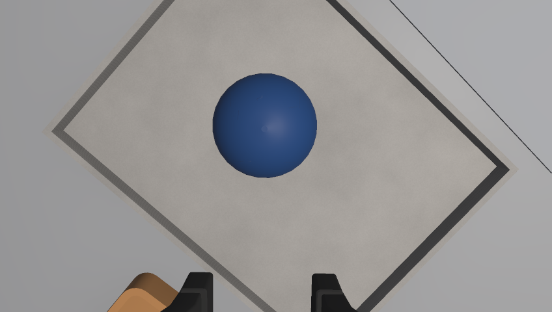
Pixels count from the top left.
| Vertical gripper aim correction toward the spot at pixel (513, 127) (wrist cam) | up |
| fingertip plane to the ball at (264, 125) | 1.5 inches |
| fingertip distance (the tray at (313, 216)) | 4.0 inches |
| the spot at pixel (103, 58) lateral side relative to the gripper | left |
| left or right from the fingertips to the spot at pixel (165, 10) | left |
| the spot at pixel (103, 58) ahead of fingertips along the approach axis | 3.8 inches |
